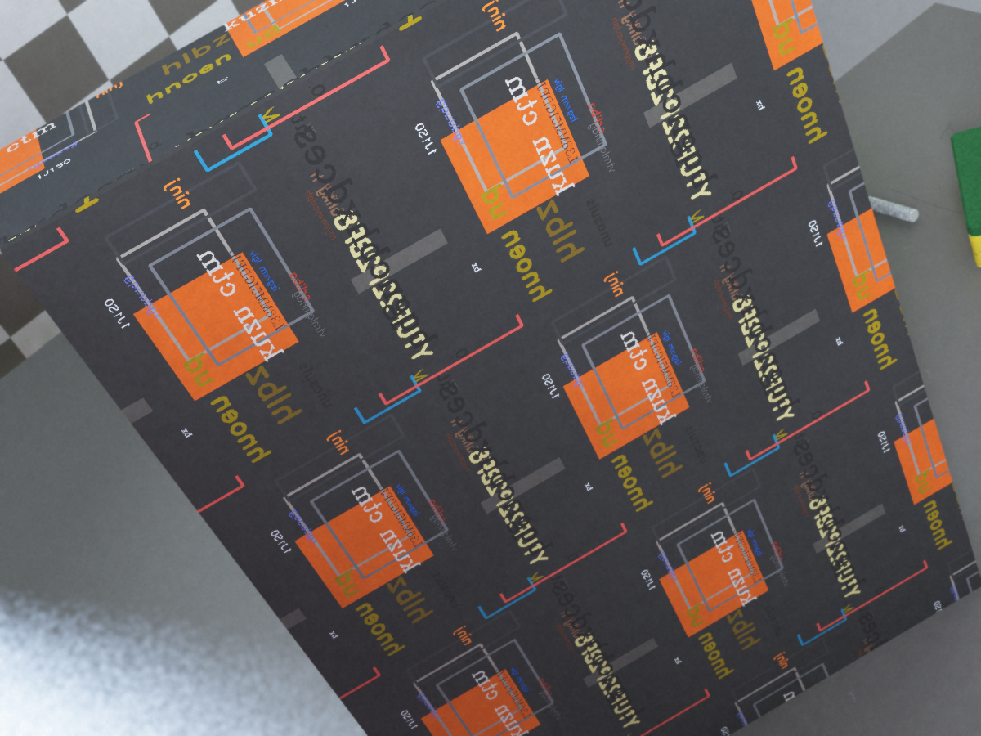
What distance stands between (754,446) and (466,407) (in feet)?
0.313

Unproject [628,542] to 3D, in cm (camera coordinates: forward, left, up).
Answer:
(44.8, -4.1, -5.2)

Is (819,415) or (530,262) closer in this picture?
(530,262)

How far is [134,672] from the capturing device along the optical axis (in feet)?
2.148

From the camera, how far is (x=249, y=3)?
3.163ft

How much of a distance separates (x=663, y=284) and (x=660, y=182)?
0.099ft

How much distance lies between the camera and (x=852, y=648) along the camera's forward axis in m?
0.507

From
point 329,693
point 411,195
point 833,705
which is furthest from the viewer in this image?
point 329,693

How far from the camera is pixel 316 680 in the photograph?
0.608 metres

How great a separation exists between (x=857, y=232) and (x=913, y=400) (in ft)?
0.222

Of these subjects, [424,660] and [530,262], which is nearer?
[530,262]

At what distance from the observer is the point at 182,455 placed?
0.381 m

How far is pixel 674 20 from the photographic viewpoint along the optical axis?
36.4 centimetres

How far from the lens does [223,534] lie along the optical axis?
397mm

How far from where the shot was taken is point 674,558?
0.457 m

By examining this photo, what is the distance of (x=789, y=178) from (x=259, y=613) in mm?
346

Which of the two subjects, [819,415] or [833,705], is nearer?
[819,415]

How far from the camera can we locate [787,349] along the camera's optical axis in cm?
43.0

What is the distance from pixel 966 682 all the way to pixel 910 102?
1.117 feet

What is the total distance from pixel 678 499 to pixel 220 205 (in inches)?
6.72

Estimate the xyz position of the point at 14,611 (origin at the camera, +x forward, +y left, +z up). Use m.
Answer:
(0.720, 0.228, -0.116)

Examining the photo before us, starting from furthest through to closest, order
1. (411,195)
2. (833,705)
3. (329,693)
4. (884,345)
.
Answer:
(329,693) > (833,705) > (884,345) > (411,195)

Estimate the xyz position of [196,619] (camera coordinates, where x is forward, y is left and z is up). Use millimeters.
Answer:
(664, 130, -111)
